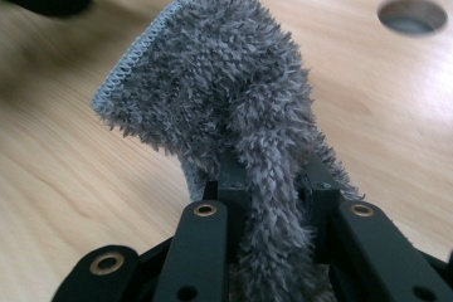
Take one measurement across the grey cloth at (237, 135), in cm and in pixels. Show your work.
True size ≈ 8.0 cm
Edges: (155, 22), (312, 237)
Size in the image = √((312 − 155)² + (237 − 22)²) = 266 px
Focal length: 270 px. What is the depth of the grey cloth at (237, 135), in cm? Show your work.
Depth = focal length × true size ÷ size in the image = 270 × 8.0 ÷ 266 = 8.1 cm
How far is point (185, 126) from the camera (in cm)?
9.2
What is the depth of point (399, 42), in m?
0.200
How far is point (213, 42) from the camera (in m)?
0.085
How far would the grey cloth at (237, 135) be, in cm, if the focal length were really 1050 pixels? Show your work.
Depth = focal length × true size ÷ size in the image = 1050 × 8.0 ÷ 266 = 31.6 cm
